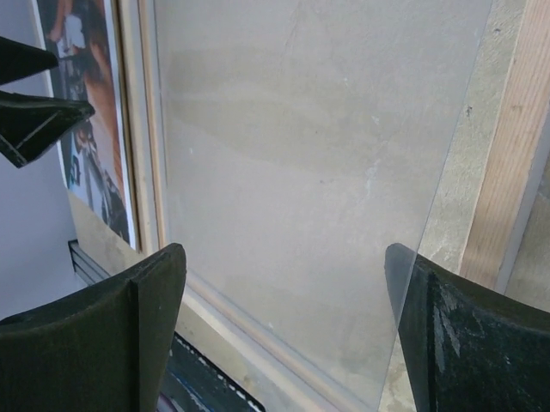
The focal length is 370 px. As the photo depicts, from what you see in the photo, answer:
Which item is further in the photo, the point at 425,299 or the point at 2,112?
the point at 2,112

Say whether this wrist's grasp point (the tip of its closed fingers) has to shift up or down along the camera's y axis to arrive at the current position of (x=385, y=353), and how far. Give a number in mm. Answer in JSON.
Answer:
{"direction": "down", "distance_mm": 71}

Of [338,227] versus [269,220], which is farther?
[269,220]

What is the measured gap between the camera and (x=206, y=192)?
1.082ft

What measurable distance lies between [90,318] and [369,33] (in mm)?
171

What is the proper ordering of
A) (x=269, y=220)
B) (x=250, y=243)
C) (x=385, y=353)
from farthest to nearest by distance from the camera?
(x=250, y=243), (x=269, y=220), (x=385, y=353)

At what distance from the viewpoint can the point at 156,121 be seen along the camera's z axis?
36.9 centimetres

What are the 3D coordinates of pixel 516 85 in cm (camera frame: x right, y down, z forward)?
(9.2, -4.6, 13.7)

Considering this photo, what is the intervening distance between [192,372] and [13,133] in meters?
0.313

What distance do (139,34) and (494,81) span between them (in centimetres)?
32.1

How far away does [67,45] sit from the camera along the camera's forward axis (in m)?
0.506

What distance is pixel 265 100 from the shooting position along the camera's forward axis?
0.248 meters

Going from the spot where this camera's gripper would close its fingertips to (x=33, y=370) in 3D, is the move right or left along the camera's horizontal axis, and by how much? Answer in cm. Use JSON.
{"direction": "left", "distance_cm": 4.4}

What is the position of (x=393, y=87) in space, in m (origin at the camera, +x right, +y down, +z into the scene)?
(0.057, -0.057, 0.178)

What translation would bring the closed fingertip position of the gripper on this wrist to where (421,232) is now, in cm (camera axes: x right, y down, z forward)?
(6.9, -0.5, 3.4)

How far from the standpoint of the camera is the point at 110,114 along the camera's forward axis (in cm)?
44.7

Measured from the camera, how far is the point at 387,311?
0.211m

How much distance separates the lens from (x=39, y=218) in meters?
0.732

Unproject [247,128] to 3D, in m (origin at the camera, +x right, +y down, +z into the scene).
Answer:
(-0.019, -0.055, 0.268)

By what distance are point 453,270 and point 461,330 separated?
10.2cm

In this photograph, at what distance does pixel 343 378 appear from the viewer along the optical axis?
251mm

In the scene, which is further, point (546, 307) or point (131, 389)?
point (546, 307)

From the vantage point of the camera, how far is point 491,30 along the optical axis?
0.142m

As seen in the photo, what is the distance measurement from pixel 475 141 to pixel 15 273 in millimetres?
831

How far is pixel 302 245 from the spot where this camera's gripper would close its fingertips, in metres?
0.105

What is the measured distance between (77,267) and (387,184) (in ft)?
2.484

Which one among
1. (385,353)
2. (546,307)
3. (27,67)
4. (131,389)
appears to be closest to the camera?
(131,389)
